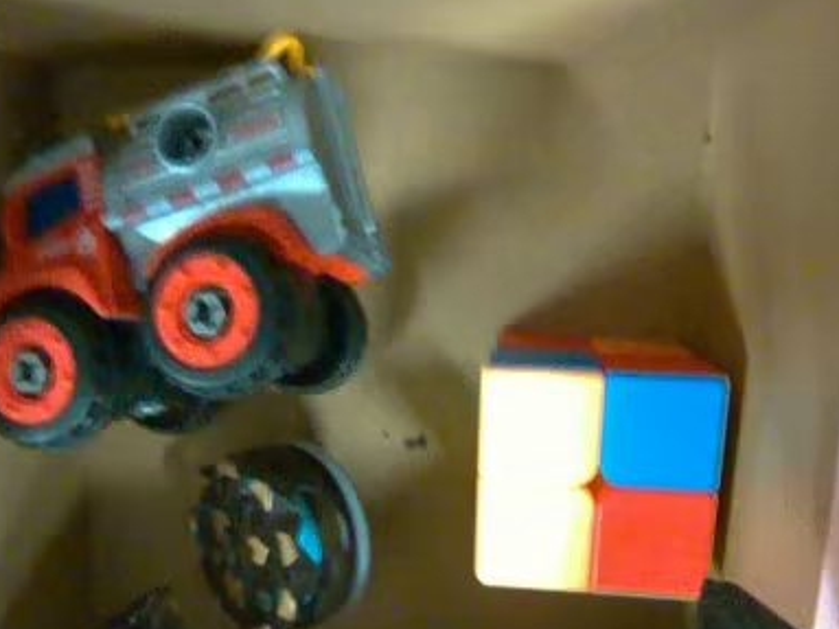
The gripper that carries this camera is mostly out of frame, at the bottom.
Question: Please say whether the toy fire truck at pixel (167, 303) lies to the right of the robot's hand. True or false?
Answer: false

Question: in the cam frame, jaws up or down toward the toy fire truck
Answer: up

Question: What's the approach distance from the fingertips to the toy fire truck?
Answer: 2.5 in

